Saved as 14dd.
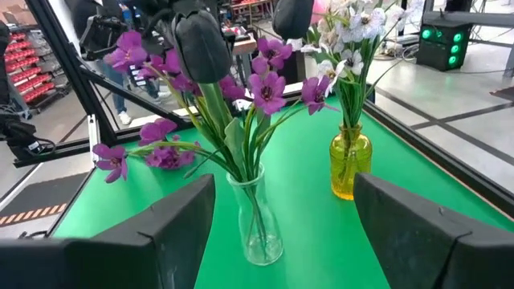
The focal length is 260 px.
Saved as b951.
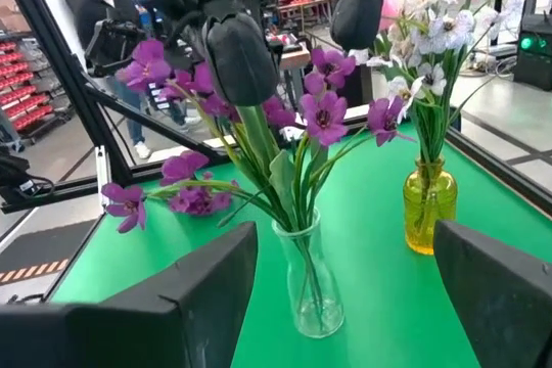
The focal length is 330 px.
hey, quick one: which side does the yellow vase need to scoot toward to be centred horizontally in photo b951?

left

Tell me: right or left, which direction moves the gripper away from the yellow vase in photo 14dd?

left

